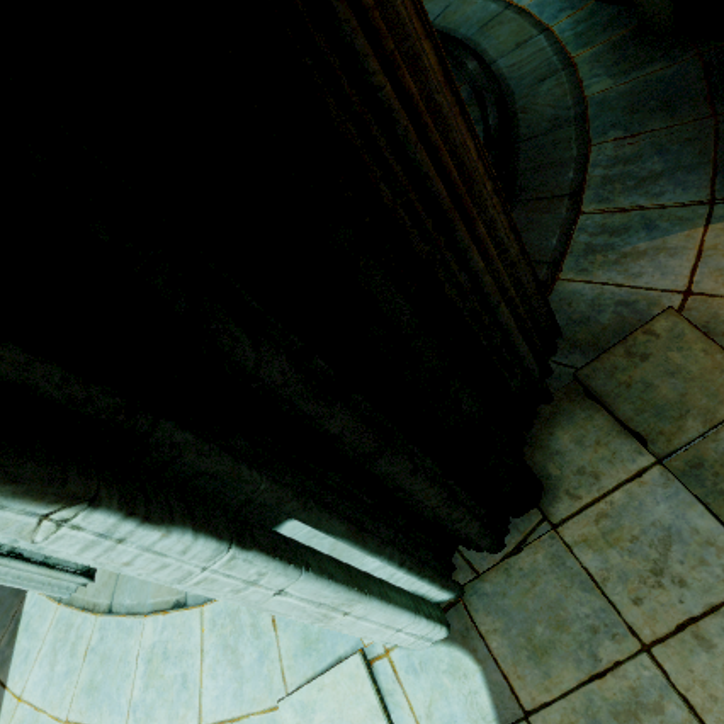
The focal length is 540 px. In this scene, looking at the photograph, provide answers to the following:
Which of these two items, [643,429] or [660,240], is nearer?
[643,429]

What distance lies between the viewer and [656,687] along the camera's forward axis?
328 cm

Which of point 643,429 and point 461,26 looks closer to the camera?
point 643,429

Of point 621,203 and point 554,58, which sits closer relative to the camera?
point 621,203

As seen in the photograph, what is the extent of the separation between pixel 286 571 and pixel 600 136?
16.2 feet

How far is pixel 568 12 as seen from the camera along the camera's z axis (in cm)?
644

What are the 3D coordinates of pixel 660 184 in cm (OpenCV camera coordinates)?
(241, -148, 482)

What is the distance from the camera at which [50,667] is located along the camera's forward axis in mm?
5348

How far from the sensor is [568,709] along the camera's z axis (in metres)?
3.39

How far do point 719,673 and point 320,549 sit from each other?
2256mm

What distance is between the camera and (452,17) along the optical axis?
756 centimetres

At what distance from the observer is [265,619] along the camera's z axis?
14.9 ft

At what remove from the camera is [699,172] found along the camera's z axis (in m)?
4.71

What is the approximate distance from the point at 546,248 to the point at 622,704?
3.39 metres

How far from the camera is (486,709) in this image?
11.8 ft

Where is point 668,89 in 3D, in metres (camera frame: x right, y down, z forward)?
(2.72, -2.48, 5.26)

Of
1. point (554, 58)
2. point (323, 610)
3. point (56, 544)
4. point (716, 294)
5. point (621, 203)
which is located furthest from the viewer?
point (554, 58)

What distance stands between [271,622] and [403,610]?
171 centimetres

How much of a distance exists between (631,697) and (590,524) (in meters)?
0.95

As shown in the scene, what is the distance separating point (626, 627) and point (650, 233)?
116 inches

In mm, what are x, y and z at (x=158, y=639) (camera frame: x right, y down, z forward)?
(-1911, 2571, 4906)

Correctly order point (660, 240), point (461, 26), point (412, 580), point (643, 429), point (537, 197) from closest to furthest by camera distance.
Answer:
point (412, 580) < point (643, 429) < point (660, 240) < point (537, 197) < point (461, 26)

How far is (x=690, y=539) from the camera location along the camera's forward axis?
3532 mm
